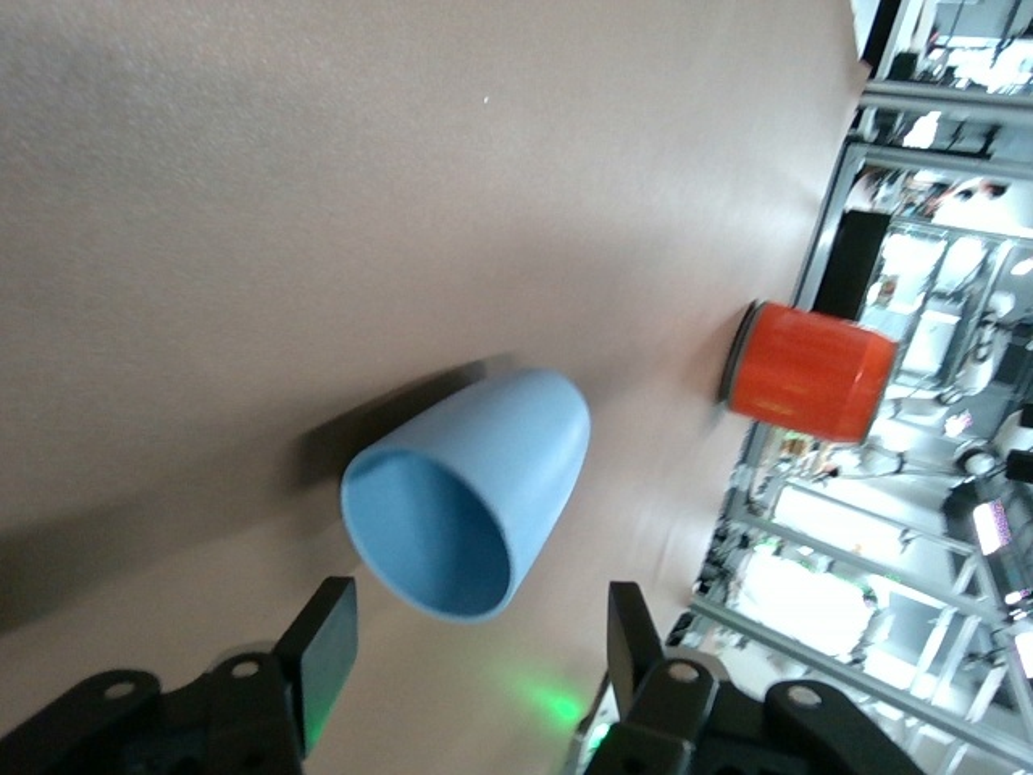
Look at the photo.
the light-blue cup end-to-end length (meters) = 0.111
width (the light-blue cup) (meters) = 0.069
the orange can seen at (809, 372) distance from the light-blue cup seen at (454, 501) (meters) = 0.752
